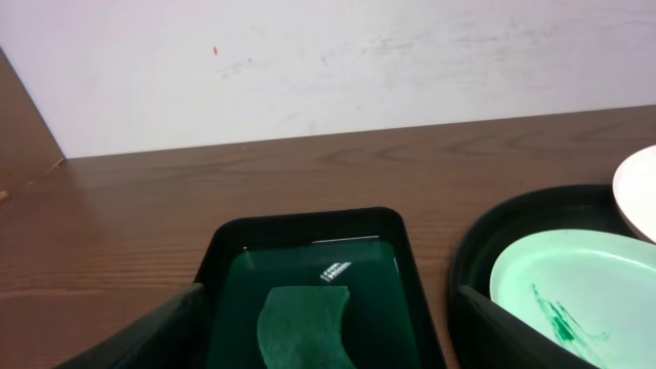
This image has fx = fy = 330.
depth reading for the pale wall at pixel (306, 62) (cm): 53.5
point (542, 161) range from camera (cm): 46.0
depth excess of point (167, 160) over point (550, 148) (cm): 9.9
spatial distance the pale wall at pixel (306, 62) to point (508, 45) (cm): 32.4
